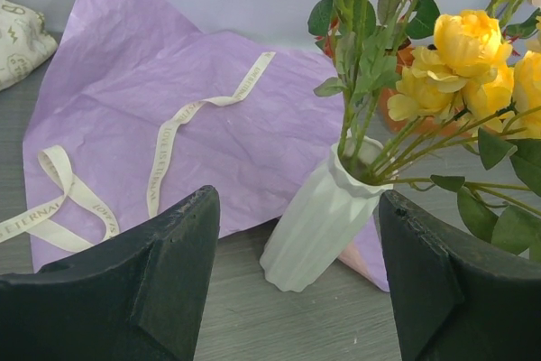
Gripper needs to go left or right to reach the cream ribbon located at (x=34, y=223)?
=> Left.
Would a move to the left bring the gripper in line with the vase located at (x=334, y=202)? (Y/N)
=> N.
How far is the cream ribbon located at (x=34, y=223) beyond where the jaws currently end, along the gripper axis?
=> Approx. 5.5 in.
Compute the distance along the gripper's forward axis from the finger tips to the vase located at (x=334, y=202).
=> Approx. 4.7 in.
